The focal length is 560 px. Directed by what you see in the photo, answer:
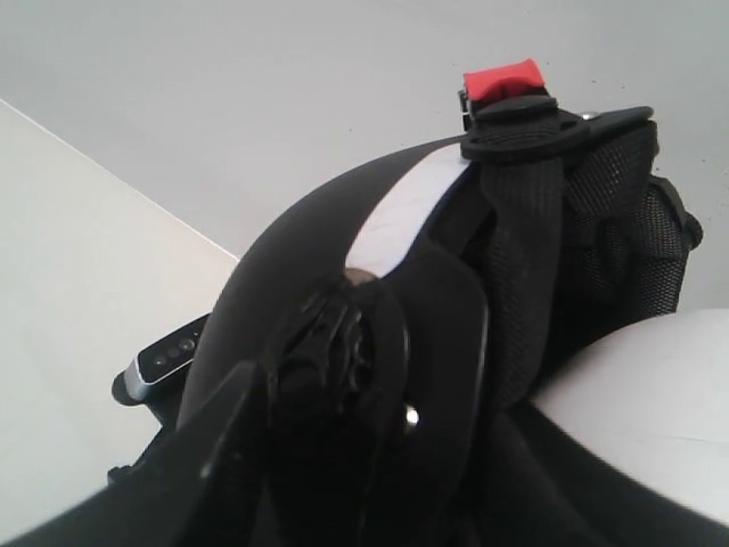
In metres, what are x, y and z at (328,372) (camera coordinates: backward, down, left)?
(-0.085, 0.018, 0.005)

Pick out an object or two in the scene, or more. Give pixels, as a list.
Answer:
- black woven strap (518, 250)

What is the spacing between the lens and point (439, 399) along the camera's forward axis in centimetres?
8.1

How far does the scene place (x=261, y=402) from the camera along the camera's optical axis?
8.8cm

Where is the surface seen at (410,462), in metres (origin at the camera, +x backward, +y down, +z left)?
(-0.079, 0.029, -0.007)

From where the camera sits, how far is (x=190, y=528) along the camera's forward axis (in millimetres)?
62

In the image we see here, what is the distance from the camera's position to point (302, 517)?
85mm

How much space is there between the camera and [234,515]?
0.066 m

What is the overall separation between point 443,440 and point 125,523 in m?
0.041

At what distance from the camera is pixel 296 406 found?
0.282ft

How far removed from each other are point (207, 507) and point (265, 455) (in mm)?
14

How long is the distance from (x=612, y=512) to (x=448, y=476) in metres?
0.022

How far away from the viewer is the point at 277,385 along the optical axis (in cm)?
9.0

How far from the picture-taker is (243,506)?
0.068 m

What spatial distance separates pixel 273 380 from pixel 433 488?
1.18 inches
